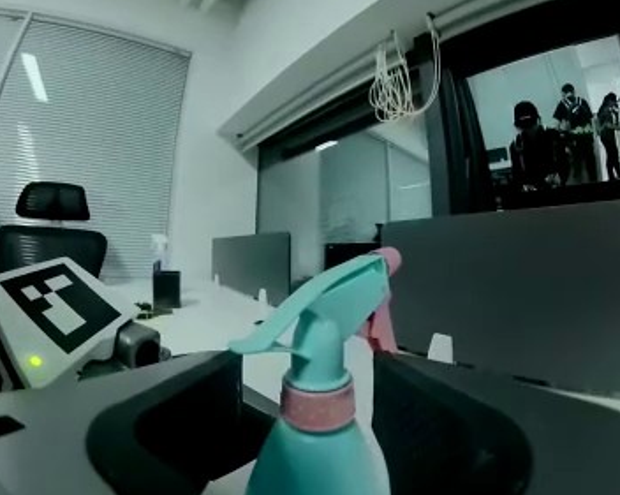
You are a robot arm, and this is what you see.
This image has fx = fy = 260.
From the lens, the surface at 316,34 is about 34 in away.
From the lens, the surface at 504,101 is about 31 in away.
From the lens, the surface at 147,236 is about 56 in away.
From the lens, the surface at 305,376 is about 4 in away.
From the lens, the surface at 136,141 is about 53 in away.
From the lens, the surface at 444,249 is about 16 in away.
